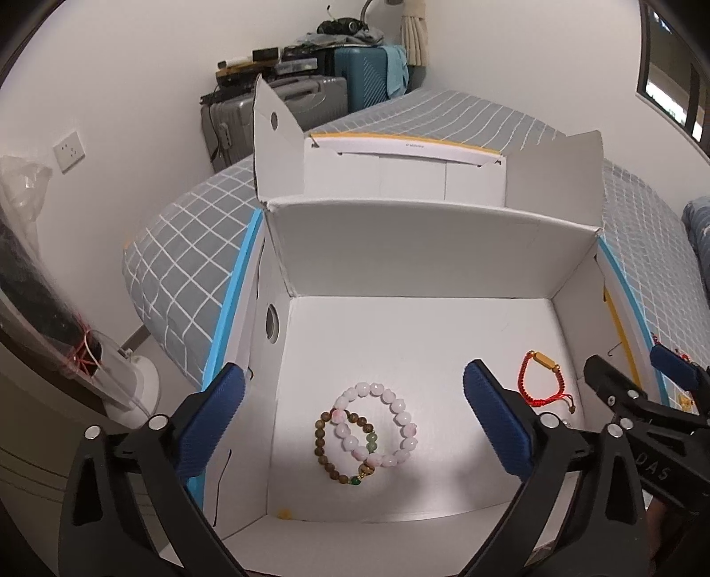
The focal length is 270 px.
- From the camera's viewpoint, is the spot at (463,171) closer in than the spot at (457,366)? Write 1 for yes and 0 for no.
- 0
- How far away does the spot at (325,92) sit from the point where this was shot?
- 69.6 cm
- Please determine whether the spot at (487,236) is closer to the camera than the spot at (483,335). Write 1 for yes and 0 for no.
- 1
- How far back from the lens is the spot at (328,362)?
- 24.5 cm
